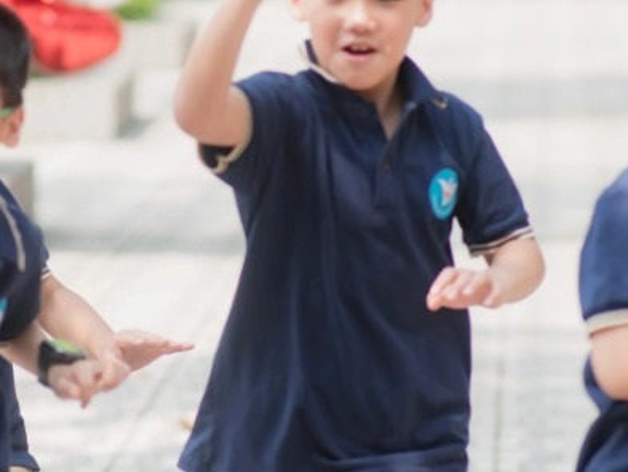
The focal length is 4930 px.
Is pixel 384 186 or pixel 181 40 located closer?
pixel 384 186

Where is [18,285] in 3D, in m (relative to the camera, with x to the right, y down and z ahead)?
(-0.44, 0.07, 7.29)

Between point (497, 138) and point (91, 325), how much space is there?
73.3 feet

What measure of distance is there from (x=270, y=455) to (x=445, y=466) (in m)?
0.28

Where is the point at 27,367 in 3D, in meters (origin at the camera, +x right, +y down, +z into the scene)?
(-0.43, 0.20, 7.48)

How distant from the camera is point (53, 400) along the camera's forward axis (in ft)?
53.9

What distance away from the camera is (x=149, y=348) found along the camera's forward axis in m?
7.49

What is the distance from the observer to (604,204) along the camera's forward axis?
691 centimetres

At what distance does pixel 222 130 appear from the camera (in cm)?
753

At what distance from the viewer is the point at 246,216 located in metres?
7.94

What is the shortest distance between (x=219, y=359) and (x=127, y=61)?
25781 mm

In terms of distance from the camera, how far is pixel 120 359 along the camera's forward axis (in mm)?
7259

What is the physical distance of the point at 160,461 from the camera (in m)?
14.6

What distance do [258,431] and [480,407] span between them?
8451mm

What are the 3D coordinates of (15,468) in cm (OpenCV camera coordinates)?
(-49, 38, 814)

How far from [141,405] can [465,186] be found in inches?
329

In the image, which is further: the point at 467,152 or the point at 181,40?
the point at 181,40

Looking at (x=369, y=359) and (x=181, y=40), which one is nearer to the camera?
(x=369, y=359)

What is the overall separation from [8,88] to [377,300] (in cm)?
94

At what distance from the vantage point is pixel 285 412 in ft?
25.5

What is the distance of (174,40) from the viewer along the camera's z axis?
3847 cm
